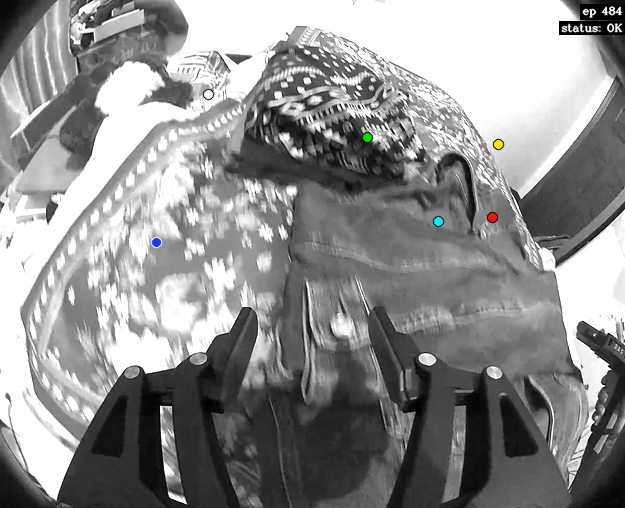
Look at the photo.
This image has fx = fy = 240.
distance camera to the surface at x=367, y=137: 229 millimetres.
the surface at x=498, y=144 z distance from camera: 1362 millimetres.
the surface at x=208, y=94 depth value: 458 millimetres.
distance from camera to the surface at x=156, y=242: 168 millimetres.
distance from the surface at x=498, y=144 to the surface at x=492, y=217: 1800 millimetres.
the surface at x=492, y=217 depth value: 300 millimetres.
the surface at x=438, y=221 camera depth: 270 millimetres.
